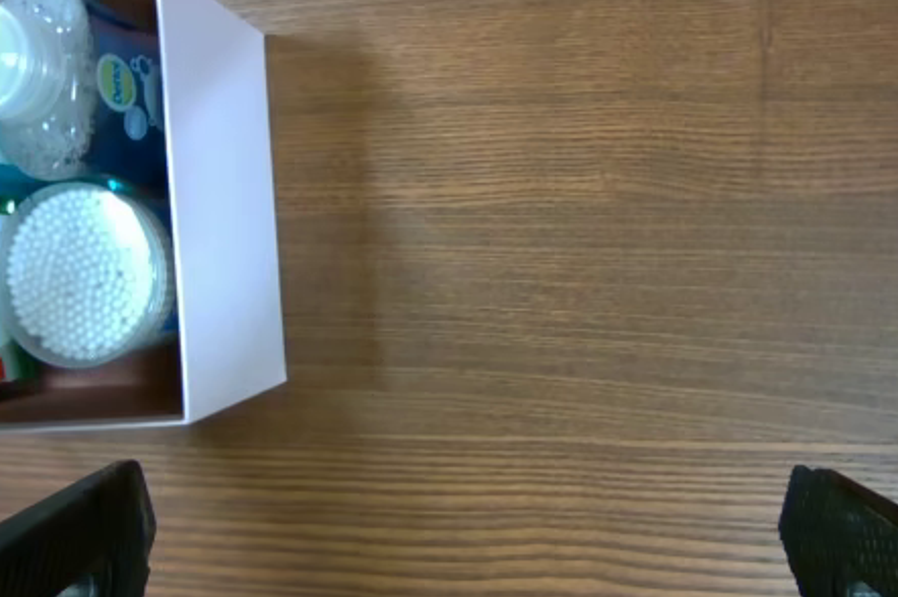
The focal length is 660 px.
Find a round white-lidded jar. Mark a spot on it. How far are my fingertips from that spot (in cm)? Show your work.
Where the fingertips would meet: pixel (481, 495), depth ≈ 9.5 cm
Round white-lidded jar: pixel (86, 295), depth ≈ 28.5 cm
Ahead = object depth - fingertip depth = 28.5 - 9.5 = 19.0 cm
Right of the fingertips ≈ -17.2 cm
Down from the fingertips ≈ -1.7 cm
Total distance = √(ahead² + right² + down²) = √(19.0² + (-17.2)² + (-1.7)²) = 25.7 cm
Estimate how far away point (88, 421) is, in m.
0.273
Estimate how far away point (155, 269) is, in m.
0.279
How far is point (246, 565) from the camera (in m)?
0.360
